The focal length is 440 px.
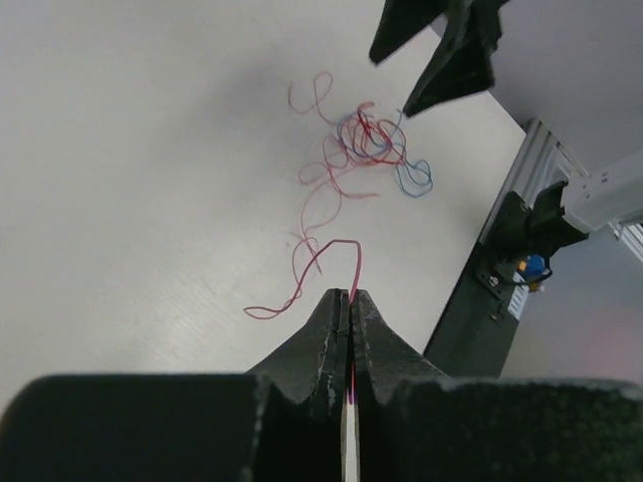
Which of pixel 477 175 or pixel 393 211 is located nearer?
pixel 393 211

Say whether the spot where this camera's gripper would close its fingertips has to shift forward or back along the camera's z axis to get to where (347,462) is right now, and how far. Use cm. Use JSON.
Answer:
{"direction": "back", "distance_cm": 3.6}

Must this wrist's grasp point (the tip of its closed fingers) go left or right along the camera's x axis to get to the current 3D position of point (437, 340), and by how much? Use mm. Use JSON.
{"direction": "right", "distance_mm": 150}

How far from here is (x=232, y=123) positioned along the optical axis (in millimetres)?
541

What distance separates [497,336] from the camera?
25.25 inches

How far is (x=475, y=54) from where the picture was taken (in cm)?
34.0

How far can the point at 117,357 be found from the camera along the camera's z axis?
42.6cm

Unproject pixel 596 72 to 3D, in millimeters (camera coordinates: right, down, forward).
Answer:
(480, -295, 722)

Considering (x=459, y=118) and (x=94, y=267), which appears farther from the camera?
(x=459, y=118)

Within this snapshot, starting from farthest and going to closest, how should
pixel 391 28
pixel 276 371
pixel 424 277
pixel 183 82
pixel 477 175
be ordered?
pixel 477 175, pixel 424 277, pixel 183 82, pixel 391 28, pixel 276 371

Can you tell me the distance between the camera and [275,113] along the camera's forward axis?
57.2cm

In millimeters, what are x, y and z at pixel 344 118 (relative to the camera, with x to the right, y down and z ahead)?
(33, -173, 620)

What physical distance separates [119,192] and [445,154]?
476 mm

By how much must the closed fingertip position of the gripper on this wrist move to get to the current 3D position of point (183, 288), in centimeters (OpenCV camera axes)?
(-15.4, 3.0, 32.0)

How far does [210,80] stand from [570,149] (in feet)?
2.36

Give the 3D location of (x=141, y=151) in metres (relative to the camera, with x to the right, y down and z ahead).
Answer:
(-0.193, -0.097, 0.486)

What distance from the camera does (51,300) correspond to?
41.6 centimetres

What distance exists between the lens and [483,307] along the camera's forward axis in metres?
0.64

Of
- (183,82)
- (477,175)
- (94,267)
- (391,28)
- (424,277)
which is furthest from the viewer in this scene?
(477,175)

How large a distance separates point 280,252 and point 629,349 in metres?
0.71

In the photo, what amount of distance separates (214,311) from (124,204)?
14.4 cm

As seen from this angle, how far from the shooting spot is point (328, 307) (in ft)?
0.39

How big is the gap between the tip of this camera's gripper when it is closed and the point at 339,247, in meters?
0.41

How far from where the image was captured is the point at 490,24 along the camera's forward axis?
12.84 inches

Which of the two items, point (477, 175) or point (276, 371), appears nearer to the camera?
point (276, 371)

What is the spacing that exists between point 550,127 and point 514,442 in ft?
3.16

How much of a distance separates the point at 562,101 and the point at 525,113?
0.07 m
